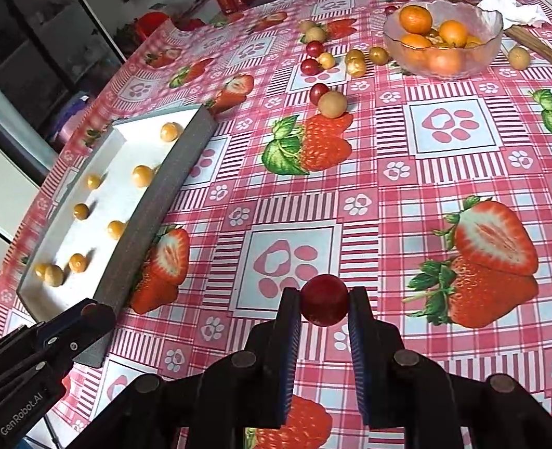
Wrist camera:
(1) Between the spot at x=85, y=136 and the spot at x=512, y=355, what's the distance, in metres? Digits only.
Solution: 0.623
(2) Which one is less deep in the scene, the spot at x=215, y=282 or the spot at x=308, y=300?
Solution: spot at x=308, y=300
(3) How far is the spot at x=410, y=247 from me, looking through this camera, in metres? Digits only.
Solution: 0.188
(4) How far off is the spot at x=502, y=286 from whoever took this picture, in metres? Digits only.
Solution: 0.148
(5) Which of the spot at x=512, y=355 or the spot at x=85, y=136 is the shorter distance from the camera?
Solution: spot at x=512, y=355
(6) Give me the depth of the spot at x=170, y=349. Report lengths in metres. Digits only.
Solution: 0.222
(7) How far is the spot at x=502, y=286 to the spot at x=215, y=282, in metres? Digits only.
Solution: 0.196
